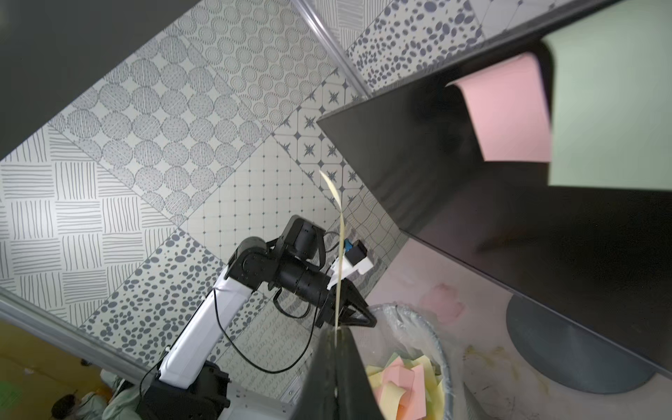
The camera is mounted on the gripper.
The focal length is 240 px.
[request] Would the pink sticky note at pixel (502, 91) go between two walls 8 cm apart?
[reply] yes
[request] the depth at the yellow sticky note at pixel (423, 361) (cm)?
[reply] 39.9 cm
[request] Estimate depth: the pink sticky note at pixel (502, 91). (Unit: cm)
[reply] 15.0 cm
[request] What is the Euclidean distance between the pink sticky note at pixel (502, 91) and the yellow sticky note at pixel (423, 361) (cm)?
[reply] 40.3 cm
